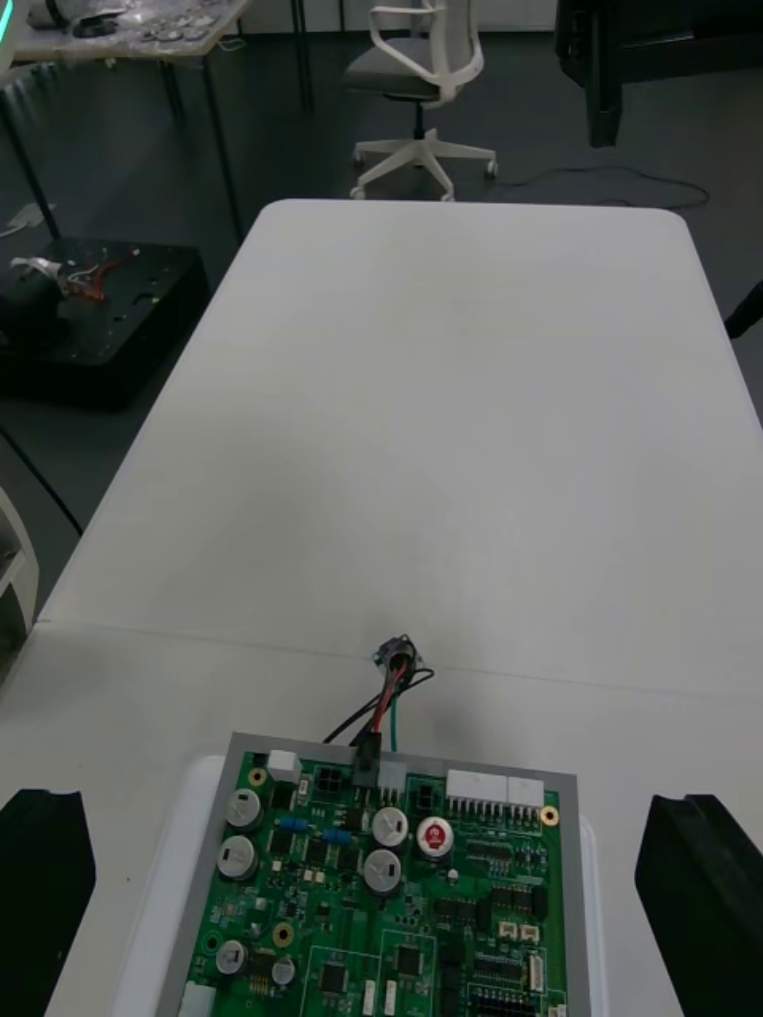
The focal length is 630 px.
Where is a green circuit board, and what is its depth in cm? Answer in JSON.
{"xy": [493, 924], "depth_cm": 29.4}
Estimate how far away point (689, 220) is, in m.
2.540
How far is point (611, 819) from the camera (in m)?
0.455
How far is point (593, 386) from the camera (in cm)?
76.9
